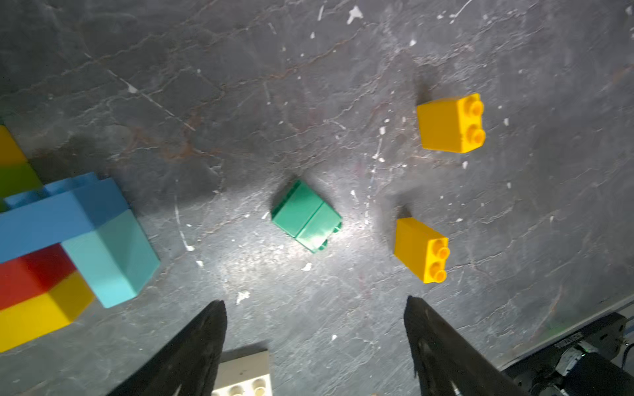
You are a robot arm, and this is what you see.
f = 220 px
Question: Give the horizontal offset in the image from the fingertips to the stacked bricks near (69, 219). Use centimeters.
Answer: left 11cm

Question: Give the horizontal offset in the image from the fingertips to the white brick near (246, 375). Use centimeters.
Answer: left 5cm

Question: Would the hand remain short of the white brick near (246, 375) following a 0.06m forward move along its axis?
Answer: no

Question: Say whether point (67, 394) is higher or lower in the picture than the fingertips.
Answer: lower

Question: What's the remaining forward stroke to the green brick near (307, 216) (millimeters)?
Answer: 61mm

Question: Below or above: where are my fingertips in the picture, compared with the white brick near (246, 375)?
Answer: above

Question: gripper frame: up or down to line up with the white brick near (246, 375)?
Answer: down

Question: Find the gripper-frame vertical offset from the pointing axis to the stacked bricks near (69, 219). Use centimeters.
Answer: up 3cm

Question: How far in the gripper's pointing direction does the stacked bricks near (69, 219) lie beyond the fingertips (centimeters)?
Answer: 2cm

